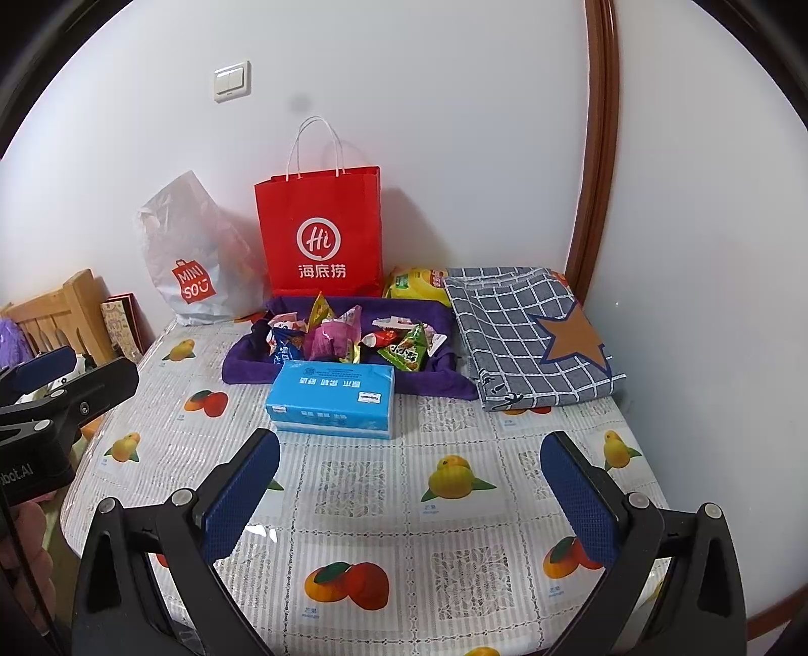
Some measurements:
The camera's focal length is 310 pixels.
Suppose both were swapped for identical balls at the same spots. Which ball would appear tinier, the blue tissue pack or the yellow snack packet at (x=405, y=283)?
the yellow snack packet

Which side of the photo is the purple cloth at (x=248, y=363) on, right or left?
left

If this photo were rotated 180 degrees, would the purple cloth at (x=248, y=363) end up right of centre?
yes

